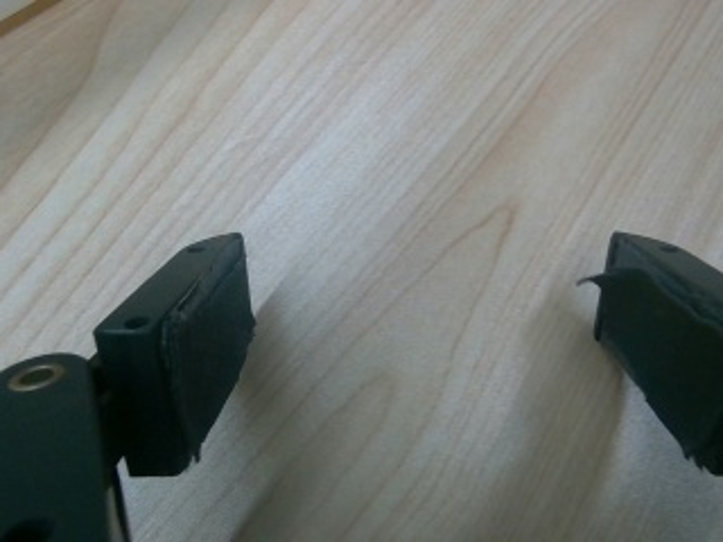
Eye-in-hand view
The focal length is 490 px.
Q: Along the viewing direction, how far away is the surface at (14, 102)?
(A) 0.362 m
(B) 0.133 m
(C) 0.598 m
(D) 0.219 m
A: B
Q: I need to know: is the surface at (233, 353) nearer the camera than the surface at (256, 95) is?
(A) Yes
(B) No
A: A
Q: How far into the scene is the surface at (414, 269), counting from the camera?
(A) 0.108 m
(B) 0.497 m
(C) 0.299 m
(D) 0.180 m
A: A
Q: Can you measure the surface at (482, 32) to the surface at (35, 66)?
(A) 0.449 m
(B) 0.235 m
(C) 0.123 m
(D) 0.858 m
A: C
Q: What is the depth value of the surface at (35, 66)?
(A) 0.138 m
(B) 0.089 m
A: A
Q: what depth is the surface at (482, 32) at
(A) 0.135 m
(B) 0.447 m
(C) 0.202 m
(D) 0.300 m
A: A
